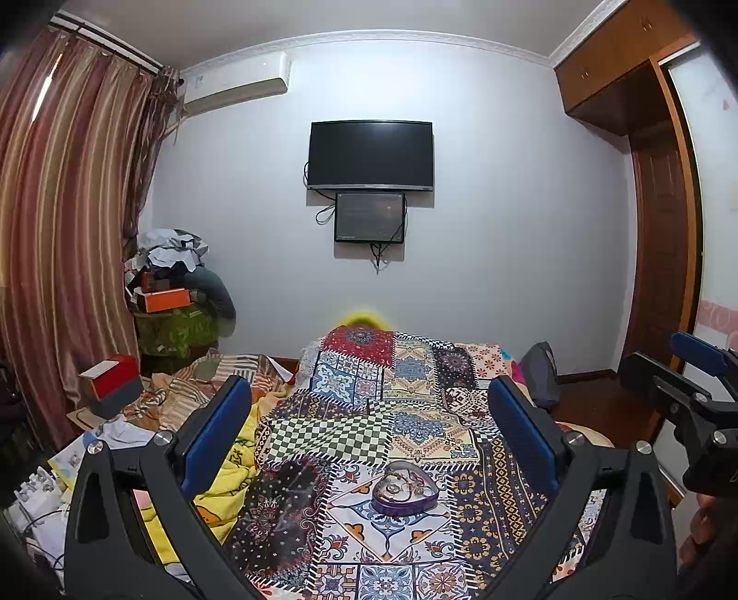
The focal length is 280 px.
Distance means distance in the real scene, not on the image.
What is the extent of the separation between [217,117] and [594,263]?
2945 millimetres

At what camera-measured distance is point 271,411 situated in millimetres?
683

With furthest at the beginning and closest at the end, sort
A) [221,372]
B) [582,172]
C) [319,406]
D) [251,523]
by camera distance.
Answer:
[582,172] > [221,372] > [319,406] > [251,523]

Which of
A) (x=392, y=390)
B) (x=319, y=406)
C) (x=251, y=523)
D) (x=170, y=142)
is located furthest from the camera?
(x=170, y=142)

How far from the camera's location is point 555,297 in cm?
164.1

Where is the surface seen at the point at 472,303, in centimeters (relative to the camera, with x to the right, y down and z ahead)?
(63.5, 3.5, 168.7)

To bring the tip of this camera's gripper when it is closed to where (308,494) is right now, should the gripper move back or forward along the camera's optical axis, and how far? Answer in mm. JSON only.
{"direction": "forward", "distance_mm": 244}

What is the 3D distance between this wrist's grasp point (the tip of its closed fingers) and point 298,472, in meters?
0.409

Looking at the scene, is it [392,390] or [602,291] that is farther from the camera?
[602,291]

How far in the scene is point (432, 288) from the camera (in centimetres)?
168.7

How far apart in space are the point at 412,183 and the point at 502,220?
612mm

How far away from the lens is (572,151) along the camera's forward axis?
1.440m

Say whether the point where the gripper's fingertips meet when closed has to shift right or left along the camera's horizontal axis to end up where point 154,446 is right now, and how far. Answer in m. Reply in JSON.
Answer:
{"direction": "left", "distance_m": 0.068}

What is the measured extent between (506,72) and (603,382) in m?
2.490

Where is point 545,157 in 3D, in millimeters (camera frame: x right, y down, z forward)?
(1177, -939, 1471)

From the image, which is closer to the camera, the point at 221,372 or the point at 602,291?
the point at 221,372

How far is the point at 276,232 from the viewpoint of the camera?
5.492 ft

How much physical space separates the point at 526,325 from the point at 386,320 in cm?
94.7

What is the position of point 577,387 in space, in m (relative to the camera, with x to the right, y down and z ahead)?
(1.597, 0.691, 1.676)

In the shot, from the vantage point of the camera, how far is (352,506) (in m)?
0.343

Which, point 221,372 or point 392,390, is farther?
point 221,372

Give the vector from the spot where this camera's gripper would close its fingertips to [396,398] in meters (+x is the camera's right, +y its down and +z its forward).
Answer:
(0.076, 0.259, 0.655)

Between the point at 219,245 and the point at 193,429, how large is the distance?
1.929 m

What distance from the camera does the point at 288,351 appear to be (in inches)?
71.78

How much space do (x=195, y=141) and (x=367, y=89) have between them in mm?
1300

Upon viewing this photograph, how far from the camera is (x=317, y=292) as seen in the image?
173.2 centimetres

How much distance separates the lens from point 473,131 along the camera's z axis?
1.482 m
